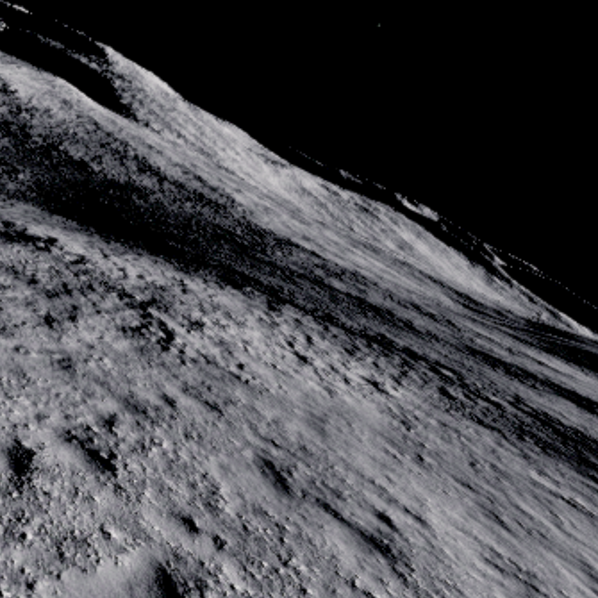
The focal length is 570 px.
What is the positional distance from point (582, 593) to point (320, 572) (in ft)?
20.2

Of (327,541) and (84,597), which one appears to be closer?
(84,597)

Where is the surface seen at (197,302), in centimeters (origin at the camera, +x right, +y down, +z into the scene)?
(-437, 14, 2377)

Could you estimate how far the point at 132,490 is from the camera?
6547 millimetres

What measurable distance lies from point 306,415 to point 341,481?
336 centimetres

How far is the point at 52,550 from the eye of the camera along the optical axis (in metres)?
4.89

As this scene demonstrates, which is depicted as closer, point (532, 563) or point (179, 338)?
point (532, 563)

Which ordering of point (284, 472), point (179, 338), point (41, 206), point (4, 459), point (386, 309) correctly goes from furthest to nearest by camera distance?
point (386, 309) > point (41, 206) > point (179, 338) > point (284, 472) > point (4, 459)

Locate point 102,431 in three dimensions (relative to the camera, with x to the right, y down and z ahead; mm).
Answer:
(-2724, 1814, 7686)

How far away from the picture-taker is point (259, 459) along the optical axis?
368 inches

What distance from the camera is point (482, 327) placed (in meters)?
78.0

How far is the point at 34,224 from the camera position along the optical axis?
3330 centimetres

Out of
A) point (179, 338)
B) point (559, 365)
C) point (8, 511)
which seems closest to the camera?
point (8, 511)

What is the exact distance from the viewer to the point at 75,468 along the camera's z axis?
6.40m

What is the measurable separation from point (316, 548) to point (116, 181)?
244 ft

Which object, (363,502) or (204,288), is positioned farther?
(204,288)

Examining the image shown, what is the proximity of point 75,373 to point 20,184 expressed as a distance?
52587 millimetres

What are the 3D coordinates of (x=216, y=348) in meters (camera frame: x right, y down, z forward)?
(-2.42, 1.43, 16.34)

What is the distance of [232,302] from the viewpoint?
28459 mm

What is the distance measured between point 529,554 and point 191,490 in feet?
23.6

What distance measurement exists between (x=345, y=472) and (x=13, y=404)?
19.9ft

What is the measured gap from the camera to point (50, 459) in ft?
20.8

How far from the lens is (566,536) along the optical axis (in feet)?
44.4
